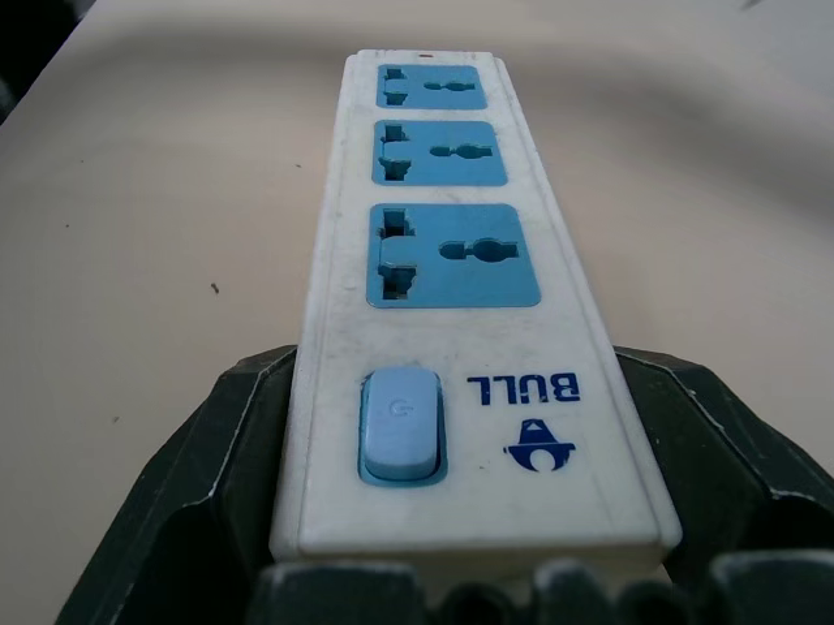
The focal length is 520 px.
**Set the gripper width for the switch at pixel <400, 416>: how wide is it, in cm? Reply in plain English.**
The switch at pixel <400, 416> is roughly 1.0 cm across.

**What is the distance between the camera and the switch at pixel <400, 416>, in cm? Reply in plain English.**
Along the camera's viewing axis, the switch at pixel <400, 416> is 7.0 cm out.

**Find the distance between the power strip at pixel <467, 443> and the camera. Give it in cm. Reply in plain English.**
The estimated depth of the power strip at pixel <467, 443> from the camera is 7.0 cm.

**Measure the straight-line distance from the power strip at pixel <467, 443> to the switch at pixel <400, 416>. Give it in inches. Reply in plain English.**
Taking depth into account, the power strip at pixel <467, 443> and the switch at pixel <400, 416> are 0.4 in apart.

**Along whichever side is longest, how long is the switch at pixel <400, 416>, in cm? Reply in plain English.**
The longest visible dimension of the switch at pixel <400, 416> is 1.6 cm.

